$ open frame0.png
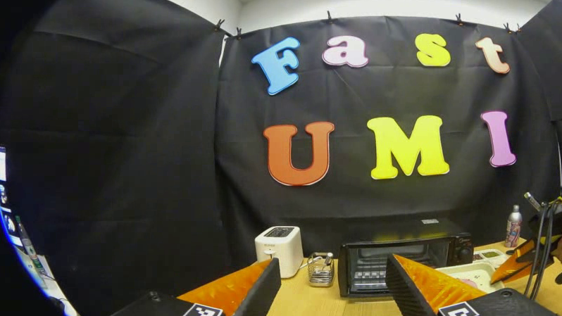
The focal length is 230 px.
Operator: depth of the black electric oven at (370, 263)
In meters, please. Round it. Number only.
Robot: 0.58
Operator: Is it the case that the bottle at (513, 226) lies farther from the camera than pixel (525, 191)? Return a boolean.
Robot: False
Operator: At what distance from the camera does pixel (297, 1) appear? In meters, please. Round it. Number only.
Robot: 1.22
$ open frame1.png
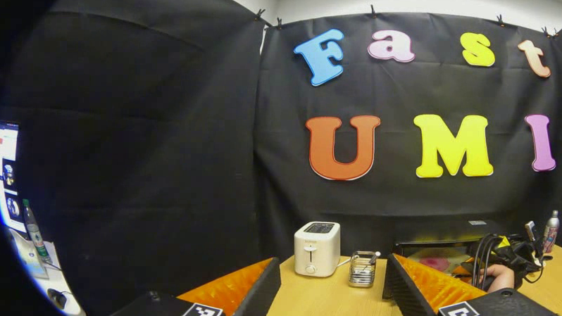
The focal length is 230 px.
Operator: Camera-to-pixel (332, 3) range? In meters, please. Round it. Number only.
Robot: 1.10
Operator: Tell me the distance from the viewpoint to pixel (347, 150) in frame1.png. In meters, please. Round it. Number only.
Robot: 0.89
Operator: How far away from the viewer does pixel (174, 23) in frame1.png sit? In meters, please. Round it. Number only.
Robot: 0.67
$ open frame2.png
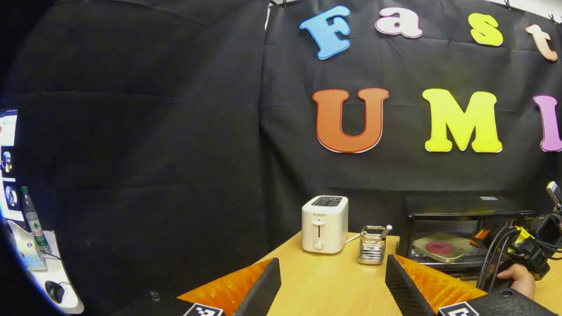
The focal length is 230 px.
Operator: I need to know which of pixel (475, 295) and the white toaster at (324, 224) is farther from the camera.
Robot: white toaster at (324, 224)
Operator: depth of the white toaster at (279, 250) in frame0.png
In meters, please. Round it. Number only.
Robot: 0.62
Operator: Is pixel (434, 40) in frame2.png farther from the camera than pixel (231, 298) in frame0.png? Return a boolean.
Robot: True
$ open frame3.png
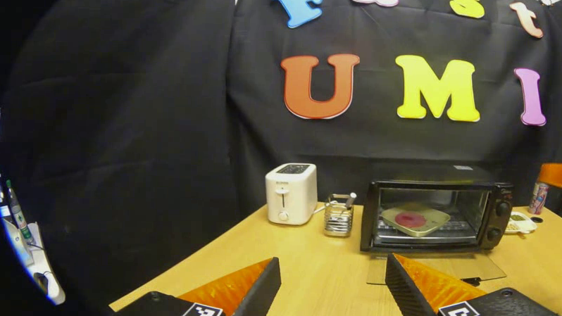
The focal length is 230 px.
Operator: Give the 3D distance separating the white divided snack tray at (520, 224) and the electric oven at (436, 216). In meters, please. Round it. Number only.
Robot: 0.30
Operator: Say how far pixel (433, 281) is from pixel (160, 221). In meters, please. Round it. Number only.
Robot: 0.82
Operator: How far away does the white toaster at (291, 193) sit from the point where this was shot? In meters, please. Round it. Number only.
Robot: 0.59
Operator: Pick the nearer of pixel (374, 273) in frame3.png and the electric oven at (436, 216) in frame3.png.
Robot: pixel (374, 273) in frame3.png
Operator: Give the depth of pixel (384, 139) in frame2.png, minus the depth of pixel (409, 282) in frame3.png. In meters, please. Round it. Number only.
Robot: 0.71
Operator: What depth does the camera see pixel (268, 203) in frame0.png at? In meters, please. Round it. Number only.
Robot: 0.95
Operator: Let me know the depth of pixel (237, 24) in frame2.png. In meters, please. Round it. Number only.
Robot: 0.83
